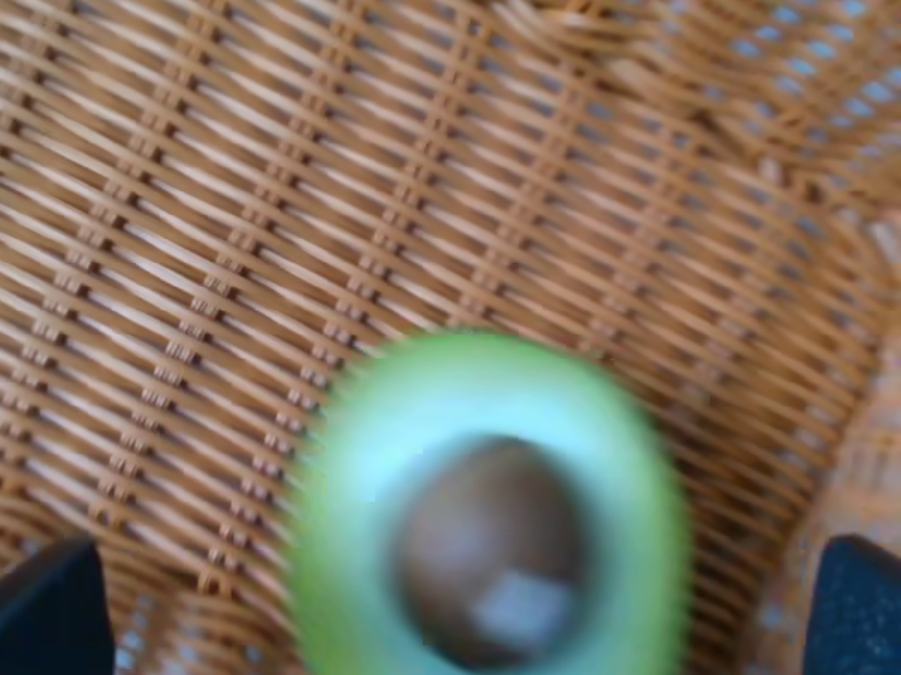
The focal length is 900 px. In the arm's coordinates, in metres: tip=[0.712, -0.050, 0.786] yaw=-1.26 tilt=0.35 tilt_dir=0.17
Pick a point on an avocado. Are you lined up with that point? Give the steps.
Avocado: at (490, 521)
Where the gripper would land: (433, 501)
Gap right in the image ~ 0.010 m
Gap up in the image ~ -0.003 m
Image right, in the arm's axes = (cos(yaw), sin(yaw)) = (cos(-1.26), sin(-1.26)) = (0.306, -0.952)
Image up, in the arm's axes = (-sin(yaw), cos(yaw)) = (0.952, 0.306)
Move = gap right * image right + gap up * image up = 0.010 * (0.306, -0.952) + (-0.003) * (0.952, 0.306) = (0.000, -0.010) m
Target = tip + move = (0.712, -0.050) + (0.000, -0.010) = (0.712, -0.060) m
Length of the move = sqrt(0.000**2 + (-0.010)**2) = 0.010 m
Lined up (within 0.02 m)? 0.010 < 0.02, so yes
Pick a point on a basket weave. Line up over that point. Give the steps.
Basket weave: at (244, 200)
Where the gripper would land: (433, 501)
Gap right in the image ~ -0.039 m
Gap up in the image ~ 0.059 m
Image right, in the arm's axes = (cos(yaw), sin(yaw)) = (cos(-1.26), sin(-1.26)) = (0.306, -0.952)
Image up, in the arm's axes = (-sin(yaw), cos(yaw)) = (0.952, 0.306)
Move = gap right * image right + gap up * image up = -0.039 * (0.306, -0.952) + 0.059 * (0.952, 0.306) = (0.044, 0.055) m
Target = tip + move = (0.712, -0.050) + (0.044, 0.055) = (0.756, 0.005) m
Length of the move = sqrt(0.044**2 + 0.055**2) = 0.070 m
Already lined up (within 0.02 m)? 0.070 >= 0.02, so no
